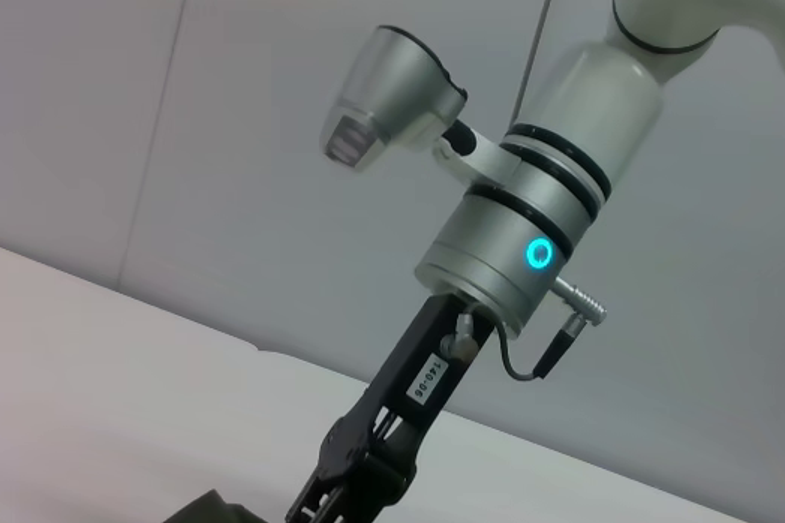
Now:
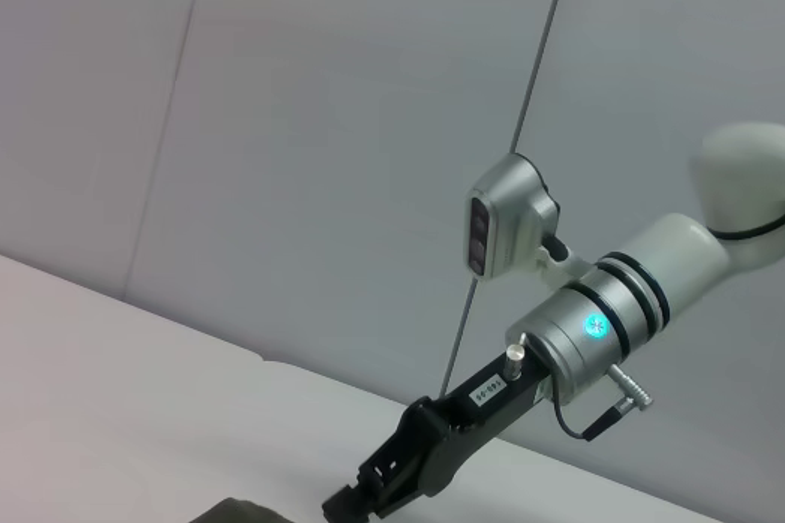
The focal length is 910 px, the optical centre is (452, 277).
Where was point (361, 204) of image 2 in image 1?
[356, 193]
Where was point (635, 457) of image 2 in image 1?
[630, 447]
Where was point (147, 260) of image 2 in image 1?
[141, 249]
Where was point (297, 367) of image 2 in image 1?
[292, 357]
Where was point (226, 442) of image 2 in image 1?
[220, 432]
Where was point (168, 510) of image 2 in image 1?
[161, 499]
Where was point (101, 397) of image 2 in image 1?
[94, 387]
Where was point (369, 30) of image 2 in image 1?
[363, 18]
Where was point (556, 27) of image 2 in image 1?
[551, 16]
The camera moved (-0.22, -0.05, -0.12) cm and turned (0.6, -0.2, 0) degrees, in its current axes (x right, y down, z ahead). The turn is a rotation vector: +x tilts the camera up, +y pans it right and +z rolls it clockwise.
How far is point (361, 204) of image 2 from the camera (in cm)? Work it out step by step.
Same point in image 1: (356, 193)
Lens distortion: small
Corrected for the turn = (356, 193) rotated by (-0.6, 0.2, 0) degrees = (359, 203)
Disparity in x = 359 - 361 = -2 px, too small to triangulate
Depth ≈ 87.9 cm
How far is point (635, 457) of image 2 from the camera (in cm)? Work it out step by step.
Same point in image 1: (630, 447)
Lens distortion: small
Corrected for the turn = (630, 447) rotated by (-0.6, 0.2, 0) degrees = (634, 457)
Disparity in x = 634 - 635 = -1 px, too small to triangulate
Depth ≈ 82.1 cm
